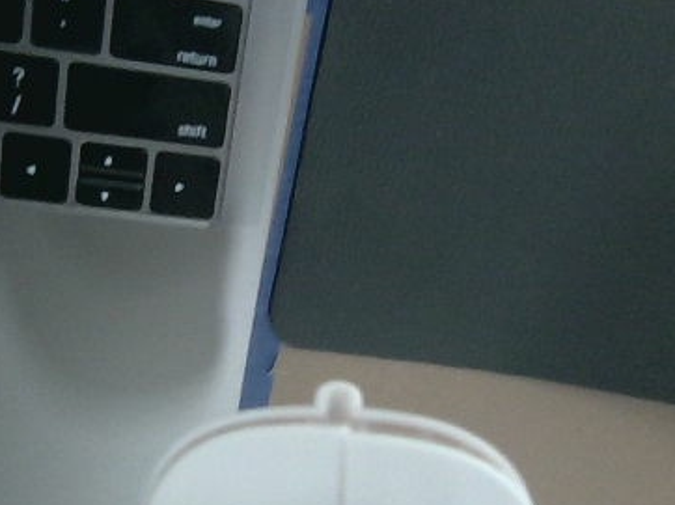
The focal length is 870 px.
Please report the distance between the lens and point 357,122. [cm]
23.6 centimetres
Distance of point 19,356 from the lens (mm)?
232 millimetres
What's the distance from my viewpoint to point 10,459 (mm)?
241 millimetres
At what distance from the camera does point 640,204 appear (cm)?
26.0 centimetres
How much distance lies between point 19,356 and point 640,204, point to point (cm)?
18.2 centimetres
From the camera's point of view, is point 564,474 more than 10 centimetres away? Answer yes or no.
yes
